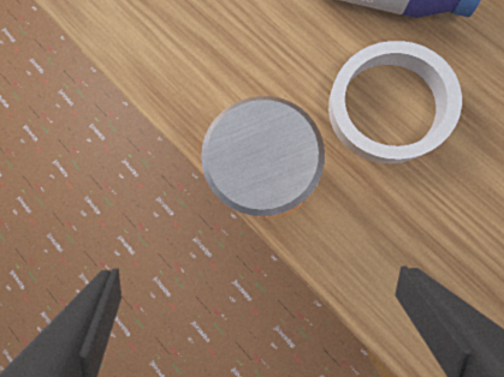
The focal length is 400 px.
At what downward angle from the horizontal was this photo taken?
83°
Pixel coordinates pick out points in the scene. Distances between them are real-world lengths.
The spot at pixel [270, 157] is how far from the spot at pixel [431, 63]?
6.8 inches
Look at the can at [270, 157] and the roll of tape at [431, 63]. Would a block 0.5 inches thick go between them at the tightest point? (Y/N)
Y
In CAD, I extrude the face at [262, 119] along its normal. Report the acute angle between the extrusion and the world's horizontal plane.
90°
